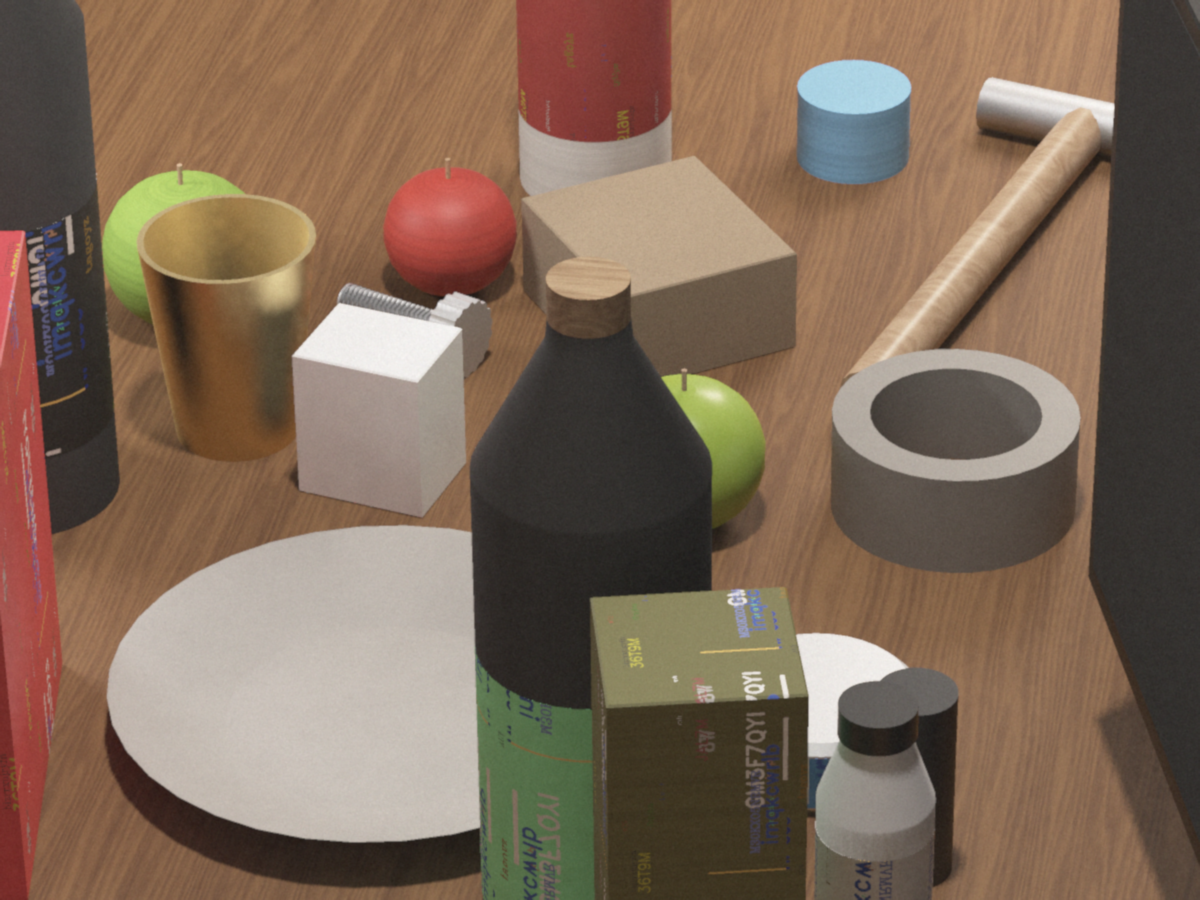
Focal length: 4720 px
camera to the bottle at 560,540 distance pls Roughly 5.5 ft.
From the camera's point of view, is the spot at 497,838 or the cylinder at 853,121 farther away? The cylinder at 853,121.
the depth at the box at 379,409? Roughly 6.8 ft.
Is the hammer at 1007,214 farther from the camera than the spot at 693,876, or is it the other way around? The hammer at 1007,214.
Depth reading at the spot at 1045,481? Roughly 6.7 ft.
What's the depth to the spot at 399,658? Roughly 6.6 ft.
